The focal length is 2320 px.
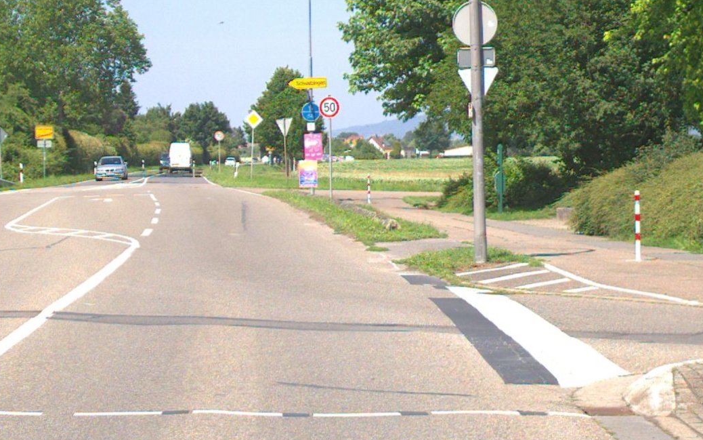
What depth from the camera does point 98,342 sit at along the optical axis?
59.6 ft

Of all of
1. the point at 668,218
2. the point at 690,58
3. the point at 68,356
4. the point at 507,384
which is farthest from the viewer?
the point at 690,58

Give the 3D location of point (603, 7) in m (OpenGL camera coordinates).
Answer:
(6.17, 5.19, -56.92)

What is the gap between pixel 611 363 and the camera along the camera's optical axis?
1627 cm

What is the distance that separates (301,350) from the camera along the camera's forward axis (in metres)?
17.5

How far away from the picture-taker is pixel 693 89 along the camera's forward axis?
57391mm

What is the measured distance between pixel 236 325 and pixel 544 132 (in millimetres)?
39414

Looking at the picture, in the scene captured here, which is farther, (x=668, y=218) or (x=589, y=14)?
(x=589, y=14)

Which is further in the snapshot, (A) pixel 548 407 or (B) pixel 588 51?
(B) pixel 588 51

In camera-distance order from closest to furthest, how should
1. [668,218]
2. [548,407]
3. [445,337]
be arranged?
[548,407]
[445,337]
[668,218]

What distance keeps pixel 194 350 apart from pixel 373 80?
5259cm

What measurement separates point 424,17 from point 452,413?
180ft

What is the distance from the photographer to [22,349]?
17.4 m

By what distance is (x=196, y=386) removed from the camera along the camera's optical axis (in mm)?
14703

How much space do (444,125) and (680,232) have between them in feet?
117

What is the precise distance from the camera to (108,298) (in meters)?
23.3

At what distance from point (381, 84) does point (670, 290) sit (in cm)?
4583

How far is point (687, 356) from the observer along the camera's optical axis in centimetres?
1669

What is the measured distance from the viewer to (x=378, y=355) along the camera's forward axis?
17.1 meters

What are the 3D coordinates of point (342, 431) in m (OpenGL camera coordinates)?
(-0.05, -1.14, -12.57)

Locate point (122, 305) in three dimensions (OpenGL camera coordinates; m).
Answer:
(-2.20, -0.82, -22.34)

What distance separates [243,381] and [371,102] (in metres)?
49.2

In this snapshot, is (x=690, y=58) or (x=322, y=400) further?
(x=690, y=58)
